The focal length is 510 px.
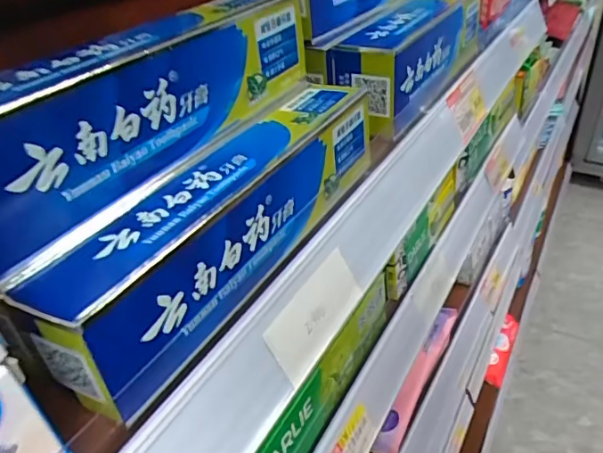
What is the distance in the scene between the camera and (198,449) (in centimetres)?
17.7

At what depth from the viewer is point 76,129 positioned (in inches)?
6.41

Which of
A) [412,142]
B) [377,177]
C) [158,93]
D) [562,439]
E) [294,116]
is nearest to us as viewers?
[158,93]

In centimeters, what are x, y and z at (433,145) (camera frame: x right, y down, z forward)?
(8.8, -5.4, 33.7)

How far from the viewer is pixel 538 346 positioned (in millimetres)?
1842

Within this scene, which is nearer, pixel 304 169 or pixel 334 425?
pixel 304 169

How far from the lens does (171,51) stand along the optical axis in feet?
0.623

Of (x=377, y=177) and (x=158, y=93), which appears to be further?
(x=377, y=177)

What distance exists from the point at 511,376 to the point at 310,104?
174.9cm

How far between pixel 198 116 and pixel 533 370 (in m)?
1.862

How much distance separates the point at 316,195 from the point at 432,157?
131 millimetres

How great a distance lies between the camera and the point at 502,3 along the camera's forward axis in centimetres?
47.2

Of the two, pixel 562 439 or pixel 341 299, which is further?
pixel 562 439

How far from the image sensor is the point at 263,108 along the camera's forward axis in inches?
9.53

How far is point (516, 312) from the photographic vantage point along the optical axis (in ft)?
6.240

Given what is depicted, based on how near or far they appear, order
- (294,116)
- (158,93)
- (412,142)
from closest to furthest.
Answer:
(158,93), (294,116), (412,142)

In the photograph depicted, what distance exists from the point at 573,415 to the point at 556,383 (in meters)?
0.127

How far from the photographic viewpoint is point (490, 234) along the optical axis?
0.717m

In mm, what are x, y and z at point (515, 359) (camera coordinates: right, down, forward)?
(767, 479, 1793)

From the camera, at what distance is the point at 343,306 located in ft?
0.789

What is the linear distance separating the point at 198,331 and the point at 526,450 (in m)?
1.651

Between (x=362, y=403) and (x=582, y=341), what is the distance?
74.39 inches

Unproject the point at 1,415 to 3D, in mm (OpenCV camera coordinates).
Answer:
(-70, 44, 126)
